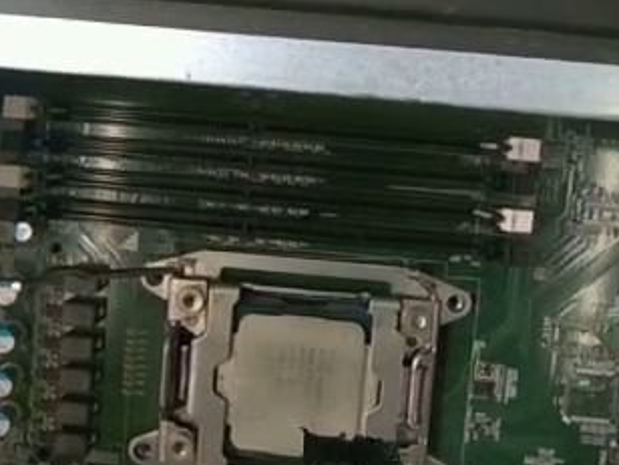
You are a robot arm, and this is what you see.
(1) Which sits in front relative to the camera, point 218,61 or the square silver-topped cpu near 300,371? Reply in plain English.
Solution: Between point 218,61 and the square silver-topped cpu near 300,371, the one that comes first in depth is point 218,61.
(2) Which sits in front relative to the camera, point 63,166 or point 617,21? Reply in plain English.
Solution: Between point 63,166 and point 617,21, the one that comes first in depth is point 617,21.
(3) Which sits in front relative to the camera, point 252,262 or point 501,83? Reply in plain English.
Solution: Between point 252,262 and point 501,83, the one that comes first in depth is point 501,83.
(4) What distance separates the green motherboard near 607,337 from the camera? No need to be exact. Reply in plain English.
Solution: The green motherboard near 607,337 lies at roughly 0.26 meters from the camera.
(5) Depth estimate for point 342,151, please. No need to be exact. Reply in plain English.
Solution: The estimated depth of point 342,151 from the camera is 0.25 meters.
